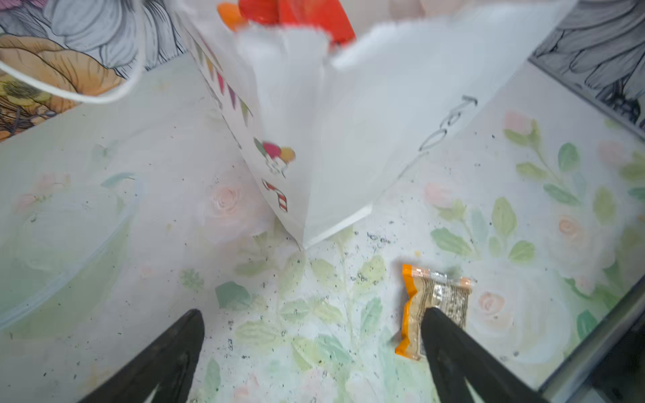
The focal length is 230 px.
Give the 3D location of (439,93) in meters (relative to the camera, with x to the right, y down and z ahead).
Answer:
(0.061, -0.046, 0.110)

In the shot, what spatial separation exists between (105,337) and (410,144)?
397 mm

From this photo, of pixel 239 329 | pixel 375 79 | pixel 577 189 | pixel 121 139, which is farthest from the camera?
pixel 121 139

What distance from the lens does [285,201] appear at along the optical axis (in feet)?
0.580

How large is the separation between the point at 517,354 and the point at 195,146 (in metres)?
0.504

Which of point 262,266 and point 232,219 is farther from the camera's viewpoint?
point 232,219

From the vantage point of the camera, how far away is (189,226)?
0.325 m

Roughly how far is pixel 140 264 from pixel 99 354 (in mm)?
101

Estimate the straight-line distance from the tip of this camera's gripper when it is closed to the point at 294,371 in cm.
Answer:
21.4

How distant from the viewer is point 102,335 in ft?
0.917

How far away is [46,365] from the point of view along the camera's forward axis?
271 millimetres

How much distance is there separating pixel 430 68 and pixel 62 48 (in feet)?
1.892

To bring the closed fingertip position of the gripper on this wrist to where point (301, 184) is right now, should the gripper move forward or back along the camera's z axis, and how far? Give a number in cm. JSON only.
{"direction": "forward", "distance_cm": 4.8}

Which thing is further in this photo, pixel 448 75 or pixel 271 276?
pixel 271 276

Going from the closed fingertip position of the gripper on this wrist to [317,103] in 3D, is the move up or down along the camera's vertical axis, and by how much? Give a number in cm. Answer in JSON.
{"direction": "up", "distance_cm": 8.4}

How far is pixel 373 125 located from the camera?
0.363 feet

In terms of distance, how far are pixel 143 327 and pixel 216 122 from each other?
29.5cm

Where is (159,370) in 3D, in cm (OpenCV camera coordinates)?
(-4.7, 5.0, 6.9)

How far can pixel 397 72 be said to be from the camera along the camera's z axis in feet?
0.290

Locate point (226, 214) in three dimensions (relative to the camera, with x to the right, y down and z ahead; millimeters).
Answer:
(-128, 27, 329)

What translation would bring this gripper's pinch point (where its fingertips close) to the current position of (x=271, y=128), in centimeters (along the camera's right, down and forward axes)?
(-1.9, -7.8, 0.8)

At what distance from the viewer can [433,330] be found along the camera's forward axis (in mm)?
91

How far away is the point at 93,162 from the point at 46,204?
85mm

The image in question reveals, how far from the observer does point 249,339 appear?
0.270 metres

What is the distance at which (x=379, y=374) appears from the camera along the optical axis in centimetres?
25.2

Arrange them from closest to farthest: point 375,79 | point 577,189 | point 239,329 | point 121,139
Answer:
point 375,79 < point 239,329 < point 577,189 < point 121,139
